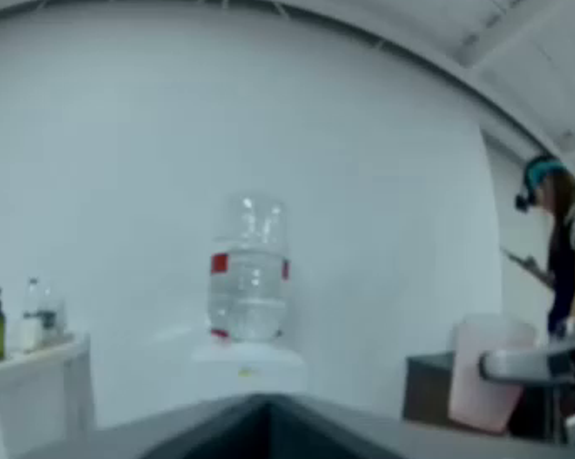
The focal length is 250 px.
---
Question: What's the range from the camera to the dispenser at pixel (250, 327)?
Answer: 64.6 cm

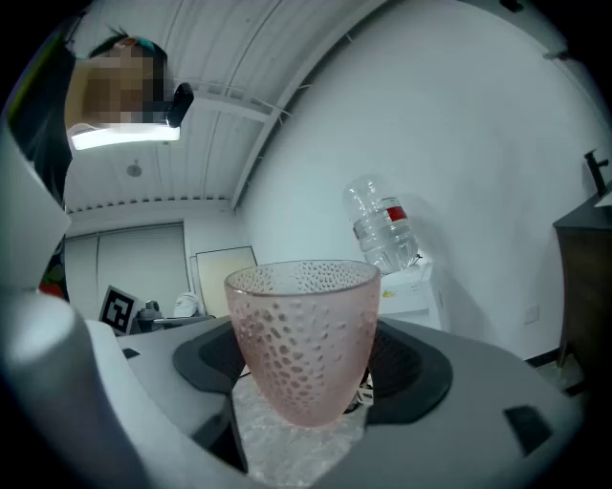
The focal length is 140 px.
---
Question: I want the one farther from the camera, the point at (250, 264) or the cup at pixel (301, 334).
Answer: the point at (250, 264)

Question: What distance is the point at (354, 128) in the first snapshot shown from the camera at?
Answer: 136.0 cm

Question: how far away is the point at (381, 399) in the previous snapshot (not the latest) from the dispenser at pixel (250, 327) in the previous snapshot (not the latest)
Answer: 84.6 cm

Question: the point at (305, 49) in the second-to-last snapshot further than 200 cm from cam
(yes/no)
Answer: no

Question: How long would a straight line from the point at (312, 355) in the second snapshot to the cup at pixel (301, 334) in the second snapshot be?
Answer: 1.2 cm

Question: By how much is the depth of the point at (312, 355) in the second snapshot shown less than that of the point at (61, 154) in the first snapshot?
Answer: 73.1 cm

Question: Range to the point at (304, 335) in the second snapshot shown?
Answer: 4.9 cm

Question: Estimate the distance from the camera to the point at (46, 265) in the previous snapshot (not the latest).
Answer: 66.5 cm

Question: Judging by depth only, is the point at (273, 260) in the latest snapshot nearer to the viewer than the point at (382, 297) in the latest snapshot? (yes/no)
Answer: no

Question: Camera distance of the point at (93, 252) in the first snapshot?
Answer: 74.5 cm

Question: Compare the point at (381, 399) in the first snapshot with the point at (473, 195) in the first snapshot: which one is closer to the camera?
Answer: the point at (381, 399) in the first snapshot

